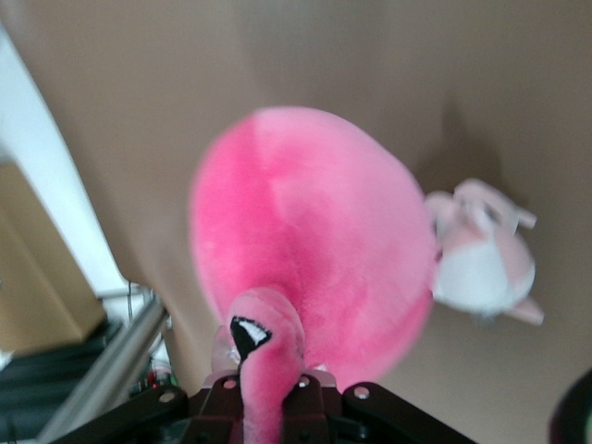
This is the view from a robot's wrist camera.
Depth of the ear near 445,206 from the viewer? Measure in centimeters. No need to be exact. Answer: 45
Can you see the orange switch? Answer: no
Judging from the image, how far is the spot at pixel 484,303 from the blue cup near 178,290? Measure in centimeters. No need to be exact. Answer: not visible
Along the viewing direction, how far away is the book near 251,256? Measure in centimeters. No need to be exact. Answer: not found
How far would I have to move to get from the spot at pixel 126,203 to the spot at pixel 476,400 in a straight line? Measure in centimeters. No need to be exact. Answer: 68
